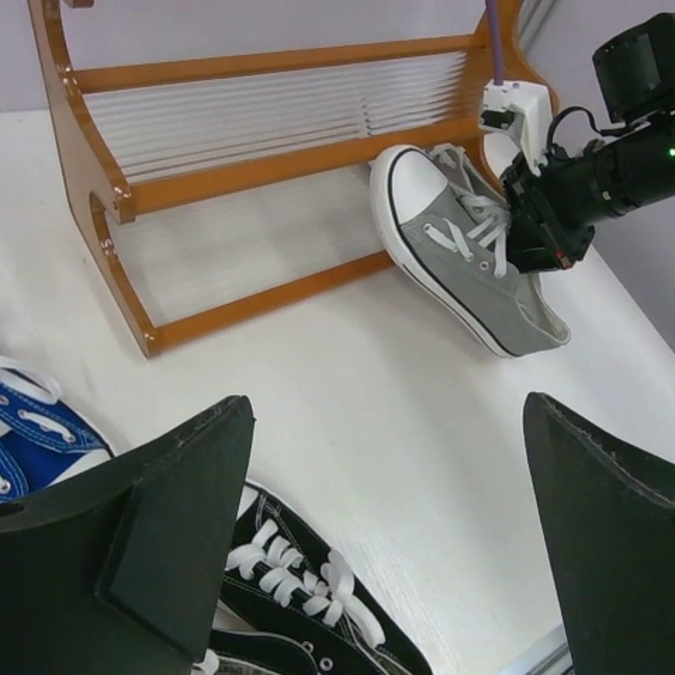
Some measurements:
(1) The black shoe near 293,587, relative to the gripper: left side or right side? Tell me briefly.
Solution: Easy: left.
(2) If the gripper moves 16 inches in the direction it points, is it still short of the grey sneaker near 442,221, or not?
Solution: Nope.
(3) How far forward, along the gripper's axis, is the blue sneaker near 2,432 from the tips of the jaws? Answer in inches. Tell me briefly.
Solution: Looks like 4.4 inches.
(4) How far left or right of the fingertips is the grey sneaker near 442,221? Answer in inches. Tell me briefly.
Solution: From here, 2.0 inches right.
